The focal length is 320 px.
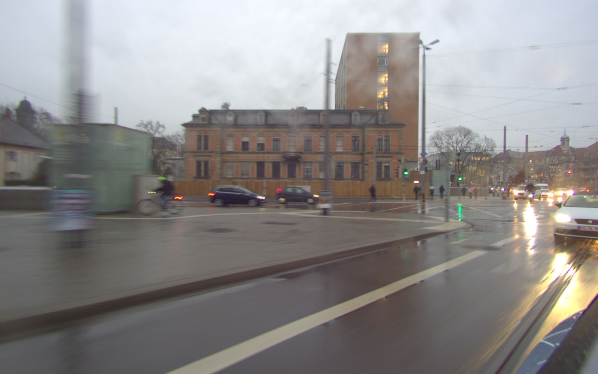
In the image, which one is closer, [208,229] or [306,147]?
[208,229]

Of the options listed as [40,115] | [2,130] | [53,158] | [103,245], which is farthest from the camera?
[40,115]

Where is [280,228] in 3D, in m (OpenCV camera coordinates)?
(-0.61, 1.30, 10.38)

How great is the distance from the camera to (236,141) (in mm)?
52301

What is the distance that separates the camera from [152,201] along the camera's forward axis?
14089 mm

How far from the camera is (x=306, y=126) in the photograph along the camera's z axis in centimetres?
5169

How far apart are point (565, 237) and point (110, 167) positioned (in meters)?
17.7

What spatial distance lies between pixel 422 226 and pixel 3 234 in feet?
44.4

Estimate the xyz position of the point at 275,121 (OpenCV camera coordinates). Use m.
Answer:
(-3.84, -10.60, 52.78)

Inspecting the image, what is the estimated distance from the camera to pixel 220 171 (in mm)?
51691

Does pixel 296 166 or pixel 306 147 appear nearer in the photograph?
pixel 296 166

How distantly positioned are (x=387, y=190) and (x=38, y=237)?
42466 mm

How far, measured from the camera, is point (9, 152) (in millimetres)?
48896

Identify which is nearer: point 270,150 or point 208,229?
point 208,229

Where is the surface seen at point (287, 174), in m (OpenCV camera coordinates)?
(-1.96, -2.04, 52.03)

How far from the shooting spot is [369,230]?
409 inches

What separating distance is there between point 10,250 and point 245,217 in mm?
7774

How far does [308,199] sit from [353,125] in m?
27.3

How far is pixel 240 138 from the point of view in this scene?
5234cm

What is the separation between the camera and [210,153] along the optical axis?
170 feet

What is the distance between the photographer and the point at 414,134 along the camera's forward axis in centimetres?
7781

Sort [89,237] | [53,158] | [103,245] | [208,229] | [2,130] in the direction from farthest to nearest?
[2,130] → [53,158] → [208,229] → [89,237] → [103,245]

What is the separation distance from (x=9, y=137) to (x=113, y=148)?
5158 centimetres
